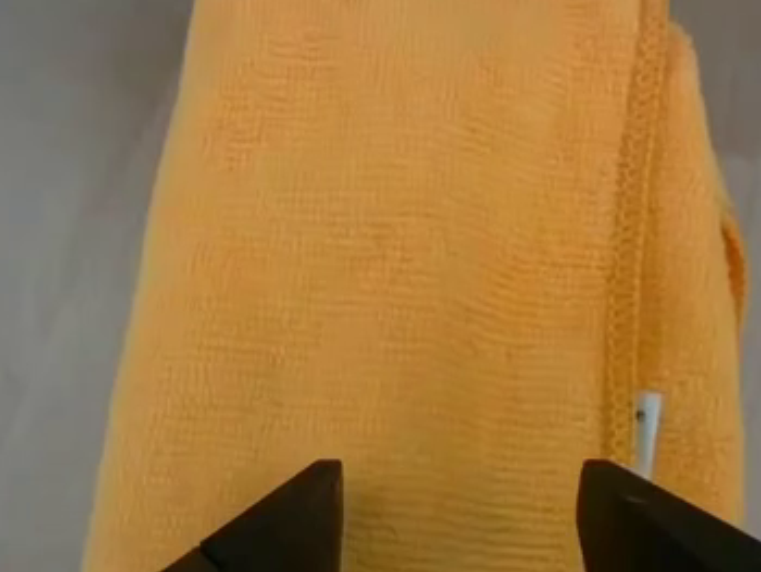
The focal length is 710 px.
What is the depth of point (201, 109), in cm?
13.7
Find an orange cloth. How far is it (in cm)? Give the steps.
Position in the image: (442, 270)
Edges: (122, 367), (735, 373)
Span in the image = √((735 − 122)² + (373 − 367)²) = 613 px
Actual span ≈ 11.0 cm
Distance from the camera = focal length × actual span ÷ span in the image = 710 × 11.0 ÷ 613 = 12.7 cm
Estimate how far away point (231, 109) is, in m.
0.136
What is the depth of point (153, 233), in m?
0.133
